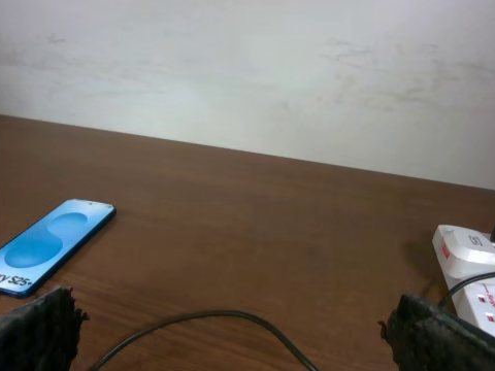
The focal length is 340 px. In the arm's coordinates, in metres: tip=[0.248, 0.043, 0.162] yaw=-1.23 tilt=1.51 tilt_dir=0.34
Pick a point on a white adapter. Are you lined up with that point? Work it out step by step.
White adapter: pixel (493, 302)
Spot straight below the gripper: below the image
Offset right in the image ≈ 0.238 m
Offset up in the image ≈ 0.151 m
Image right, in the arm's axes = (cos(yaw), sin(yaw)) = (cos(-1.23), sin(-1.23)) = (0.334, -0.942)
Image up, in the arm's axes = (-sin(yaw), cos(yaw)) = (0.942, 0.334)
Move = offset right · image right + offset up · image up = 0.238 · (0.334, -0.942) + 0.151 · (0.942, 0.334) = (0.222, -0.174) m
New position = tip + move = (0.248, 0.043) + (0.222, -0.174) = (0.470, -0.131) m
Distance to move = √(0.222² + (-0.174)²) = 0.282 m
Lined up (within 0.02 m)? 0.282 ≥ 0.02, so no
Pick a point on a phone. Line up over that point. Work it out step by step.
Phone: pixel (14, 272)
Spot straight below the gripper: below the image
Offset right in the image ≈ -0.213 m
Offset up in the image ≈ 0.177 m
Image right, in the arm's axes = (cos(yaw), sin(yaw)) = (cos(-1.23), sin(-1.23)) = (0.334, -0.942)
Image up, in the arm's axes = (-sin(yaw), cos(yaw)) = (0.942, 0.334)
Move = offset right · image right + offset up · image up = -0.213 · (0.334, -0.942) + 0.177 · (0.942, 0.334) = (0.096, 0.260) m
New position = tip + move = (0.248, 0.043) + (0.096, 0.260) = (0.344, 0.303) m
Distance to move = √(0.096² + 0.260²) = 0.277 m
Lined up before moving (within 0.02 m)? 0.277 ≥ 0.02, so no
